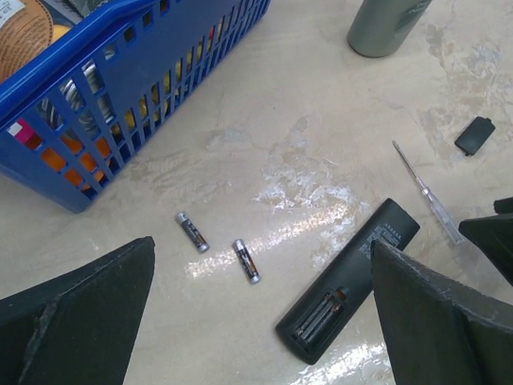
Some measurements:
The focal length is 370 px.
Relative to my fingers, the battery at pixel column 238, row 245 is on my left.
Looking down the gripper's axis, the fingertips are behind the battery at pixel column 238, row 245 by 11.2 cm.
